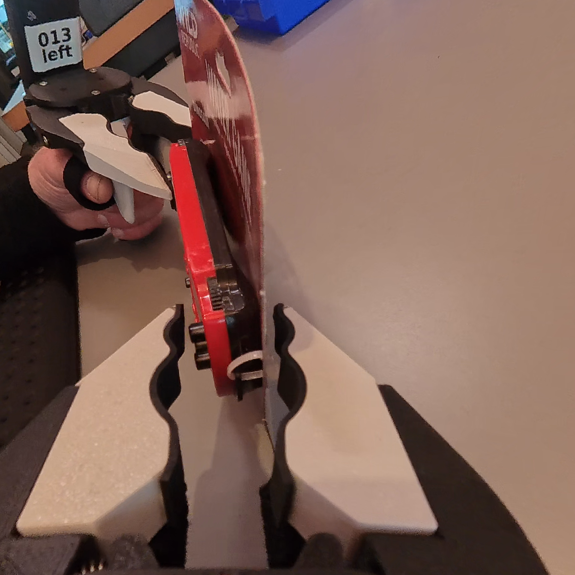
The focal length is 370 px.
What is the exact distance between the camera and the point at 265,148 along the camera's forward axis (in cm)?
37.8

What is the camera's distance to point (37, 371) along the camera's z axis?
250 millimetres

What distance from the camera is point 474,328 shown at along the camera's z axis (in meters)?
0.18

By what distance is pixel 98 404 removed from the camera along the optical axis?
0.08 meters

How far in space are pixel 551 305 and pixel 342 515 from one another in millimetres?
159

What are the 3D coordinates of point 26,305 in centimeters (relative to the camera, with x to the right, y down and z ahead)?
(-25.3, 1.9, 32.2)

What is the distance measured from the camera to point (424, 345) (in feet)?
0.61

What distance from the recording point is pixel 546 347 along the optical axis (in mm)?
168

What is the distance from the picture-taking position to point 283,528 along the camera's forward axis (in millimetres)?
145

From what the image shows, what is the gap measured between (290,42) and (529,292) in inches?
18.64

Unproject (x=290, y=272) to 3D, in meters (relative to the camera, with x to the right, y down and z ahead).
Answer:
(-0.001, -0.006, 0.253)

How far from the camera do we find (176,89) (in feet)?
2.09

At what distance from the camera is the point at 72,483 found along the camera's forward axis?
2.29 inches

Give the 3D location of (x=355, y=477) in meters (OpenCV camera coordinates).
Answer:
(0.012, 0.037, 0.068)
